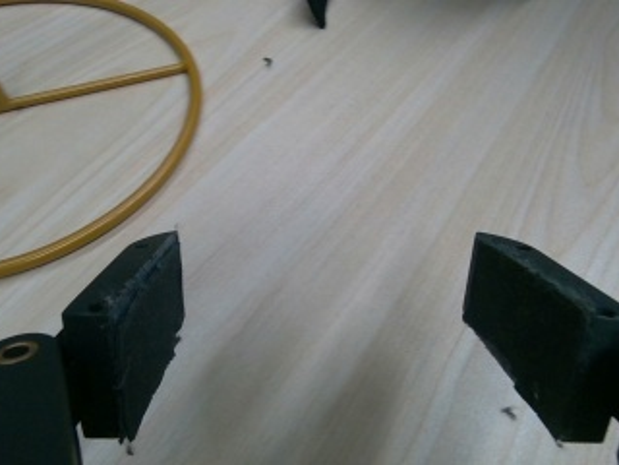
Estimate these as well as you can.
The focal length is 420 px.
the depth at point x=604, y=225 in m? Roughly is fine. Depth: 0.16 meters.
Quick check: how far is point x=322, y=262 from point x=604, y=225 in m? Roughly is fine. That's roughly 0.11 meters.
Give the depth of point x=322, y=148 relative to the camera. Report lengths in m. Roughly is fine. Roughly 0.17 meters from the viewpoint.
